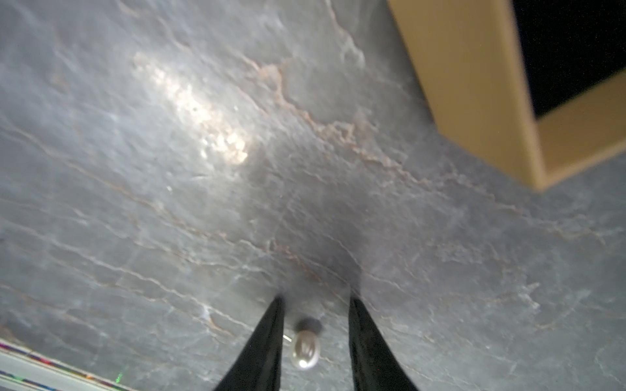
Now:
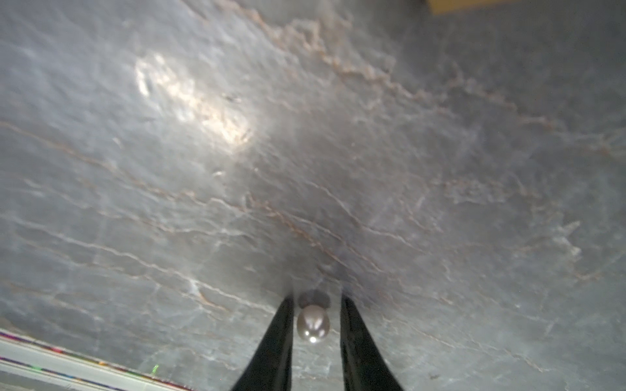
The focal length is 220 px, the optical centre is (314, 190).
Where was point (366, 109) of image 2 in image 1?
[381, 186]
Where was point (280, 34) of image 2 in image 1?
[323, 129]
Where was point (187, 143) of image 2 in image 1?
[229, 196]
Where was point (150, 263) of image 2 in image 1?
[170, 288]
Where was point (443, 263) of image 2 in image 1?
[429, 307]
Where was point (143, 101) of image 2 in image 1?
[201, 162]
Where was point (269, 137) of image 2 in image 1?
[299, 199]
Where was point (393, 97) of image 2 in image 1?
[402, 180]
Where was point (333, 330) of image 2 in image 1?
[325, 358]
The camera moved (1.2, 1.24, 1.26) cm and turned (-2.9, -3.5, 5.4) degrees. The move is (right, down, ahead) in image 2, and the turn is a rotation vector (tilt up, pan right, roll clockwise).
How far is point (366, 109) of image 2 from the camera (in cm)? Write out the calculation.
In image 1: (381, 186)
Lens distortion: small
Without the rotation = (381, 186) rotated by (2.9, 3.5, -5.4) degrees = (395, 168)
Disparity in y = 168 - 109 = 59 px
Pixels from centre = 168 - 190 = -22 px
Depth = (focal length * move down - pixels from centre * move ahead) / disparity = (220 * 1.24 - (-22) * 1.26) / 59 = (272.8 - (-27.72)) / 59 = 300.52 / 59 = 5.1 cm
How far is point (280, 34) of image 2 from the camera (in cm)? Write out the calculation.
In image 1: (323, 129)
Lens distortion: small, but non-square pixels can throw off triangulation
Depth ≈ 4.8 cm
